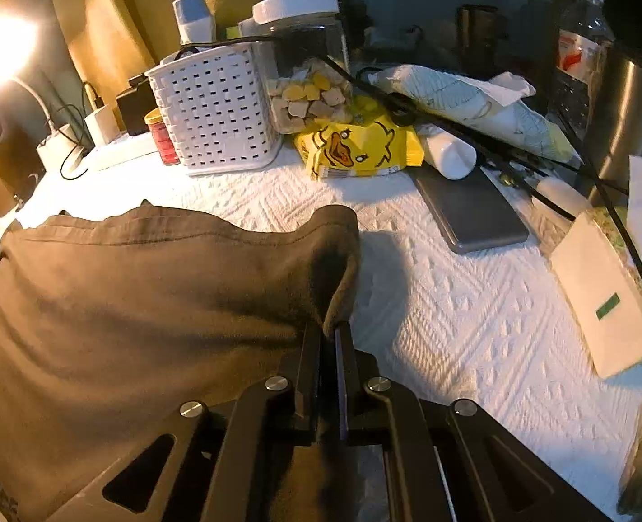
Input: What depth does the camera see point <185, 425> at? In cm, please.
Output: 5.8 cm
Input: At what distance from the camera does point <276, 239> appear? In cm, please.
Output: 16.0 cm
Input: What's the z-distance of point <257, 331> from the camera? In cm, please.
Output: 12.9 cm
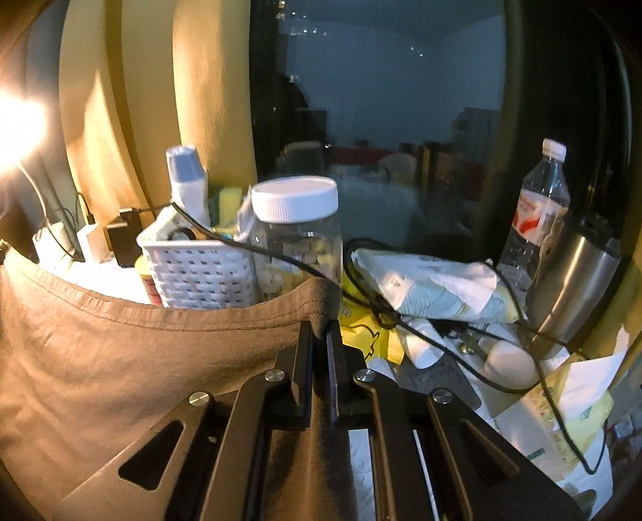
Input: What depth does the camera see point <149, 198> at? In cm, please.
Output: 26.1 cm
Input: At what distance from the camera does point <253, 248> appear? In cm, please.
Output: 15.2 cm
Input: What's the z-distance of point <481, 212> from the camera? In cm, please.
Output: 40.9 cm
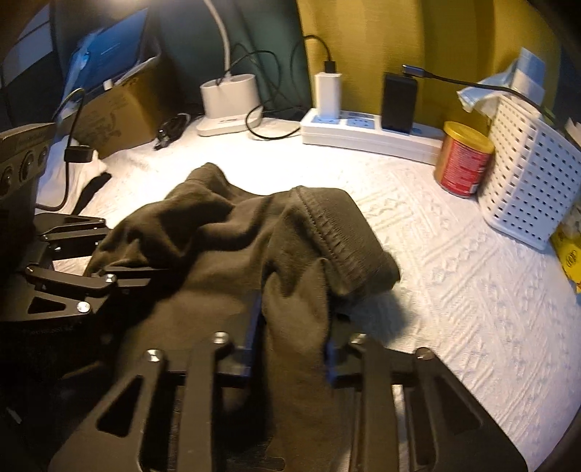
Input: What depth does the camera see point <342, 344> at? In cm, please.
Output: 7.5 cm
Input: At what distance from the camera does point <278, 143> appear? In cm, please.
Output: 25.9 cm
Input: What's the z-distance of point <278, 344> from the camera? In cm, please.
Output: 8.8 cm
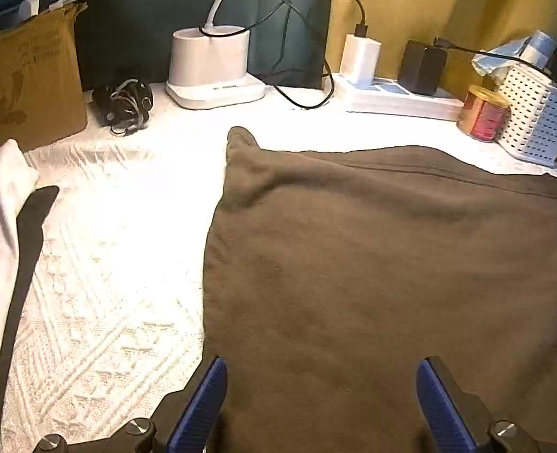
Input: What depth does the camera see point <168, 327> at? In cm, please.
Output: 14.7 cm
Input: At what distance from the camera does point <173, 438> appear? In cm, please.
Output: 6.8 cm
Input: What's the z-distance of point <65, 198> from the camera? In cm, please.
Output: 20.9 cm
